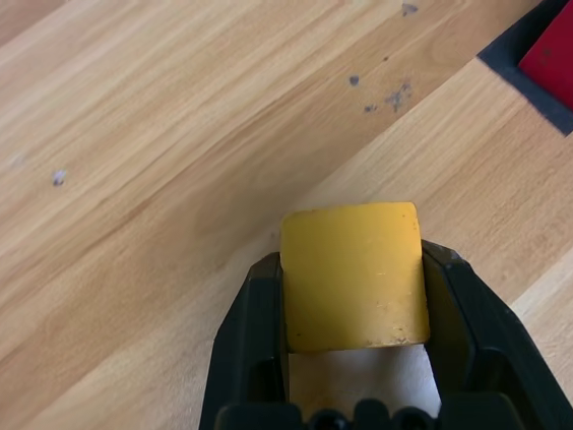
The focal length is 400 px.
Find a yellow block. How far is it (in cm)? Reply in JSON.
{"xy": [353, 279], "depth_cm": 10.8}
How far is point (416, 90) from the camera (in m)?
0.170
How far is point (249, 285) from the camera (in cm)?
10.4
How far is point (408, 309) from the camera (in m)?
0.106
